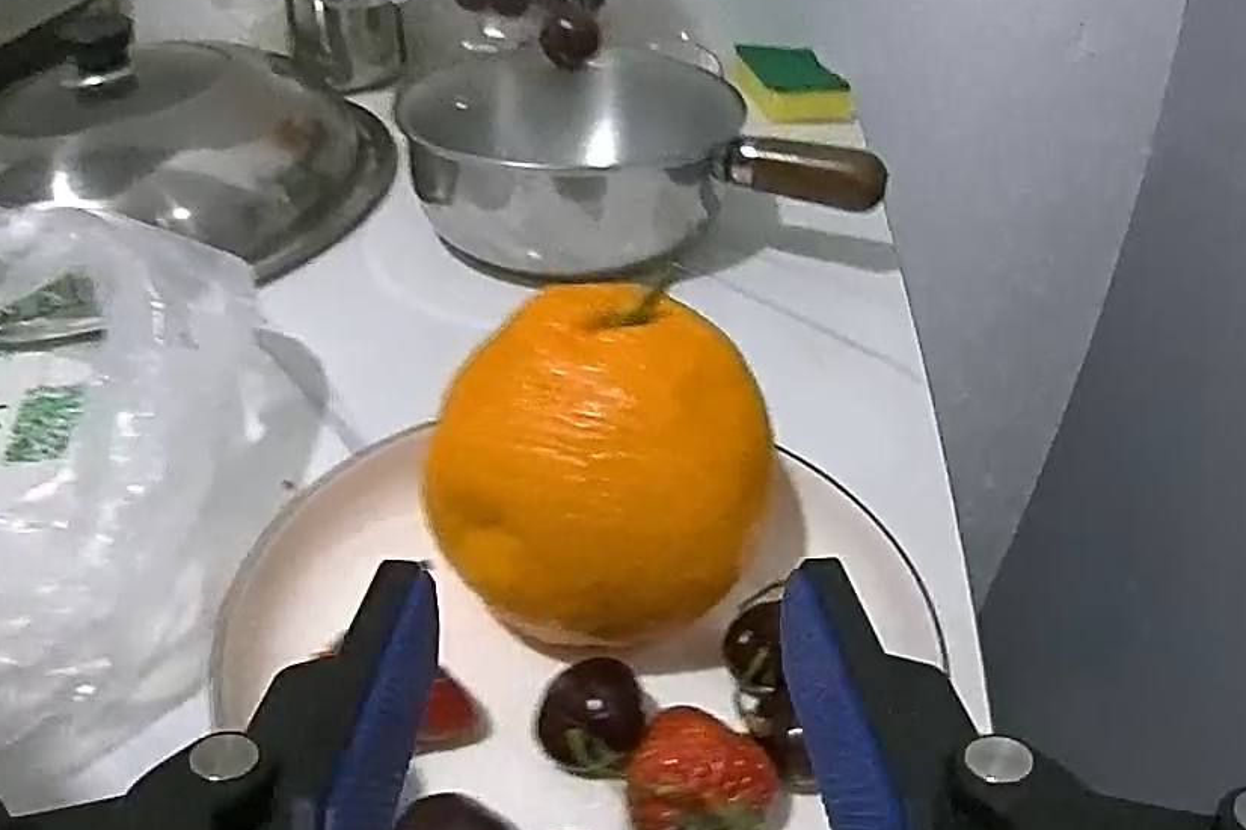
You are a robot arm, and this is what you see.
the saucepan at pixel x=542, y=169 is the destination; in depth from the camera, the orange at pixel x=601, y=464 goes farther
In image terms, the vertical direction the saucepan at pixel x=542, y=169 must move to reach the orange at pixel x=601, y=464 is down.
